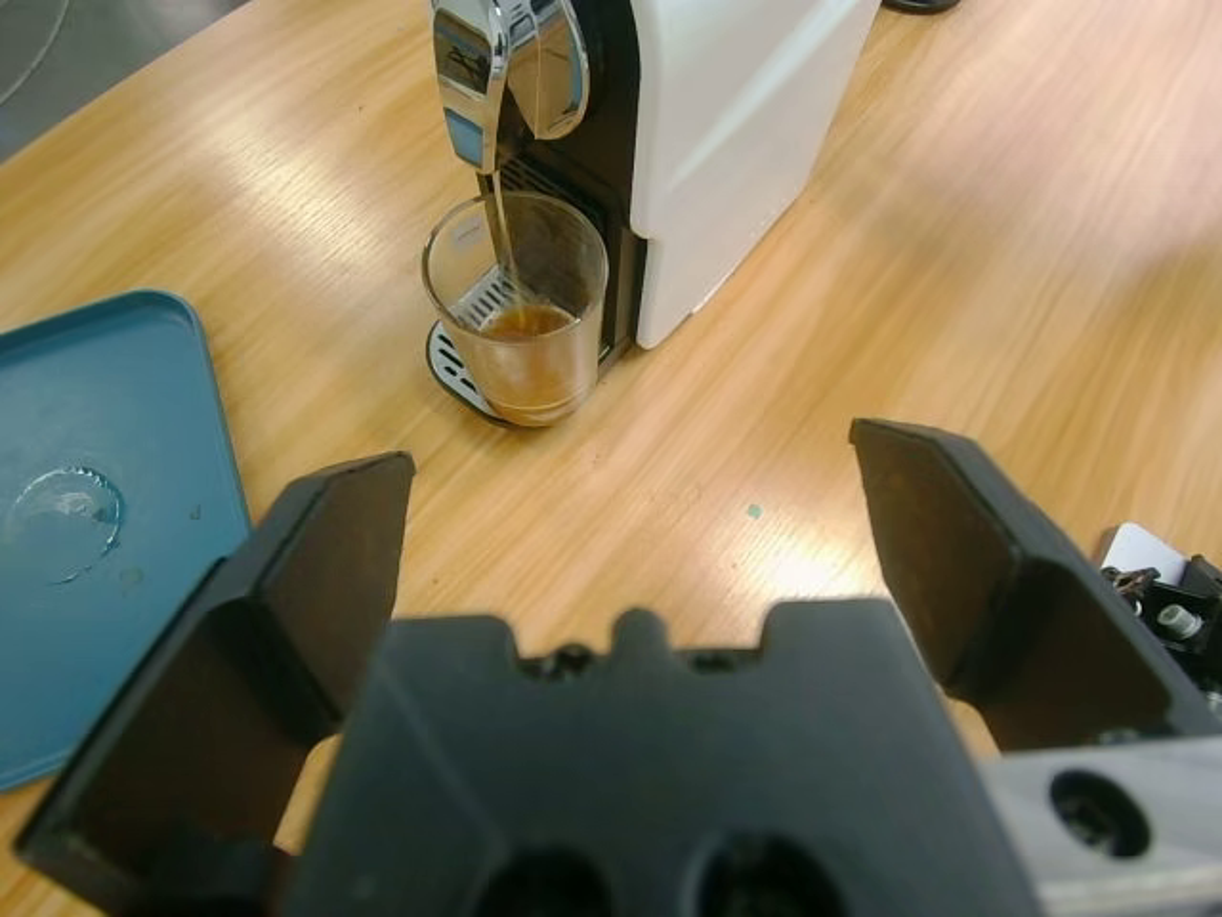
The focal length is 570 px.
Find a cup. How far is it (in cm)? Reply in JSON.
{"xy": [545, 287], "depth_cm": 28.3}
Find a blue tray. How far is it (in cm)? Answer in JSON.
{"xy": [121, 488], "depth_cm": 29.0}
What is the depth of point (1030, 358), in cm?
35.7
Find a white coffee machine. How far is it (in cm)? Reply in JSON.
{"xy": [673, 115], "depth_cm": 18.7}
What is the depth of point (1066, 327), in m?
0.37
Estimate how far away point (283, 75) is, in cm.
38.9
